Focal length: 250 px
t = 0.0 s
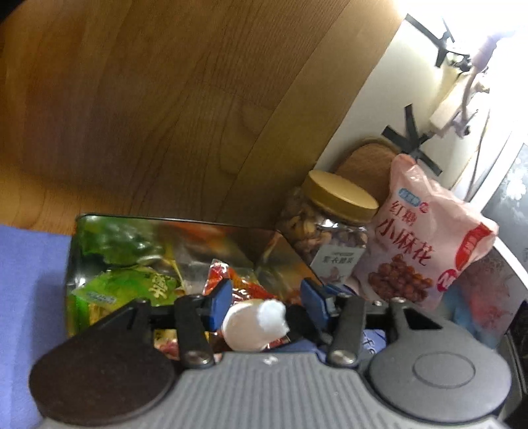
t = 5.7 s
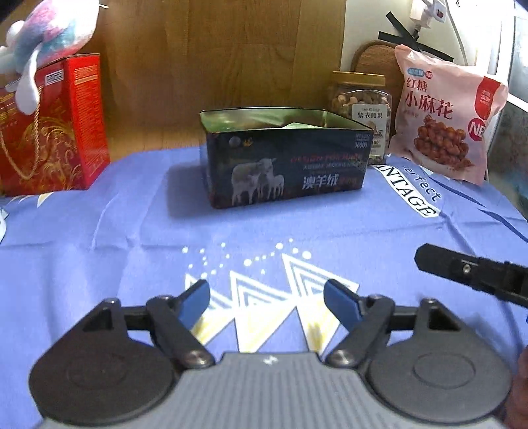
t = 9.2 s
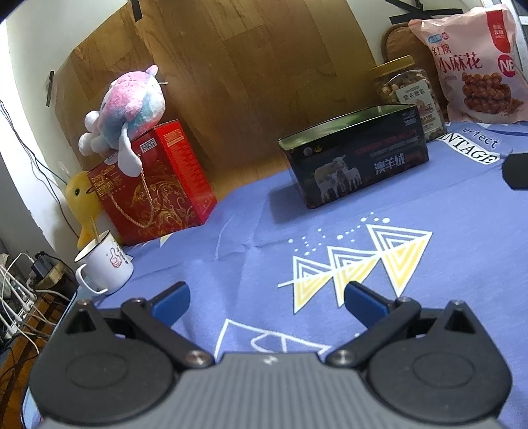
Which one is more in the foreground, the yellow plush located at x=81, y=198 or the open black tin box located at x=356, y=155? open black tin box
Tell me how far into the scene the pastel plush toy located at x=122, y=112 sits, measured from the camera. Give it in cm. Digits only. 31.1
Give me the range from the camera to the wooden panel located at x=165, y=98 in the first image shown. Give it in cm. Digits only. 18.9
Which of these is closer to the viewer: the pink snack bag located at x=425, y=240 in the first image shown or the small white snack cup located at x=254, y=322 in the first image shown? small white snack cup
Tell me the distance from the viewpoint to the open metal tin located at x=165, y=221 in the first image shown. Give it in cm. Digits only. 18.6
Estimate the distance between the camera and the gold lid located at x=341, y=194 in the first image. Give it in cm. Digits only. 23.7
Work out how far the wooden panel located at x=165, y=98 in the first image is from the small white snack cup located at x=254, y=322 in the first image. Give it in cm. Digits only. 20.0
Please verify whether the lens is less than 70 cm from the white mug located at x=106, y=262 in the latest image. yes
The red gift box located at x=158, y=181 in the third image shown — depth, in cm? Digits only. 39.1
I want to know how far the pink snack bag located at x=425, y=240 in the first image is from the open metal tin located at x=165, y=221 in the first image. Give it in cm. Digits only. 32.7
